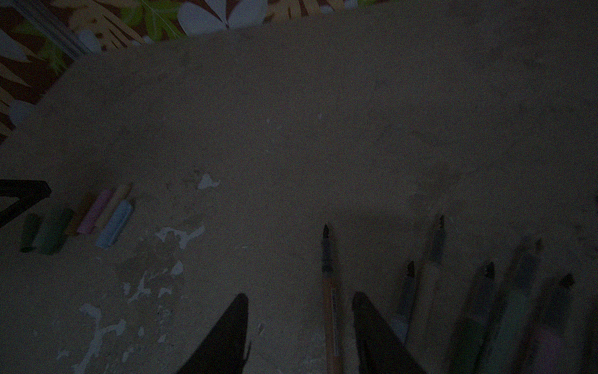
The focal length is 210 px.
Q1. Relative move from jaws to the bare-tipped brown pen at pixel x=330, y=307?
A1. 28 mm to the right, then 72 mm down, then 49 mm forward

